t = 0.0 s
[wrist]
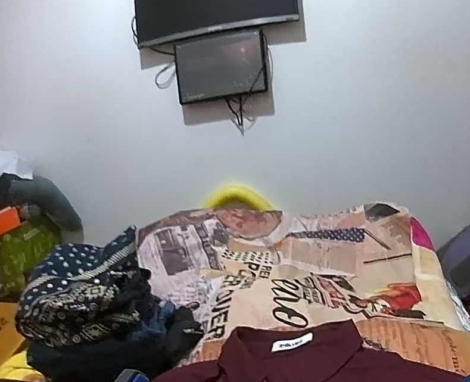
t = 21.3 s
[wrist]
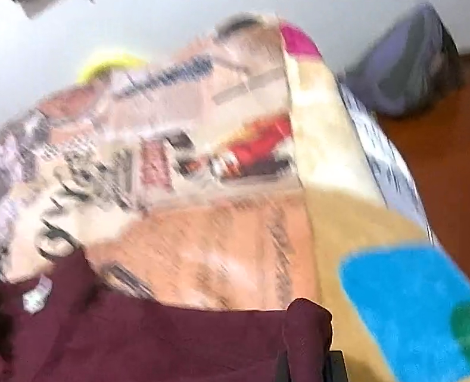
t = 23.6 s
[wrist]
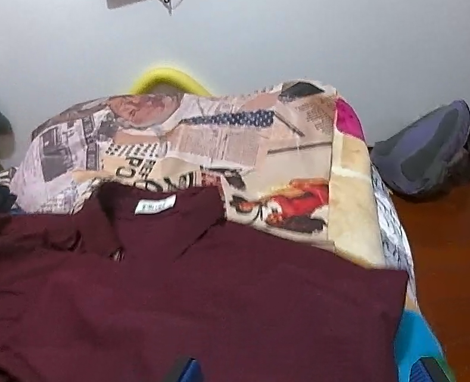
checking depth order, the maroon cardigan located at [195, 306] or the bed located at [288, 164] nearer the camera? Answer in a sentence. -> That's the maroon cardigan.
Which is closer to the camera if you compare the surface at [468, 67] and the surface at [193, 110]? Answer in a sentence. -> That's the surface at [193, 110].
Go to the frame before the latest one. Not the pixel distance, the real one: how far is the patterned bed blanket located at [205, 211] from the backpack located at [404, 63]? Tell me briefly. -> ~1.14 meters
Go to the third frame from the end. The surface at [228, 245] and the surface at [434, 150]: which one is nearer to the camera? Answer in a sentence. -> I'd say the surface at [228, 245].
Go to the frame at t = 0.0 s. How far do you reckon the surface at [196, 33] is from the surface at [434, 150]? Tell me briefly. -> About 1.19 meters, straight-line.
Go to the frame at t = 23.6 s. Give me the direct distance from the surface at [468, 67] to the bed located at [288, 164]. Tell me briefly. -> Approximately 1.21 meters.
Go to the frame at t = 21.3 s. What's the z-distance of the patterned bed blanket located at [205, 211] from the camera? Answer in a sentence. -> I'd say 0.29 meters.
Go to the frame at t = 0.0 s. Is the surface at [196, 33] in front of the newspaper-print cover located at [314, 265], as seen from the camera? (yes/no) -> No
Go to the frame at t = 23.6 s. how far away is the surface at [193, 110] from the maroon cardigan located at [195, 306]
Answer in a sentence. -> I get 0.57 meters.
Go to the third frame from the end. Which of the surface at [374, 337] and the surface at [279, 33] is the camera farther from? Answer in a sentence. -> It would be the surface at [279, 33].
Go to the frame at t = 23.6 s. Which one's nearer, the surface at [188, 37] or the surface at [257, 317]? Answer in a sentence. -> The surface at [257, 317] is closer to the camera.
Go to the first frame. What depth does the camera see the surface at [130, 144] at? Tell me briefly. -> 1.74 meters.
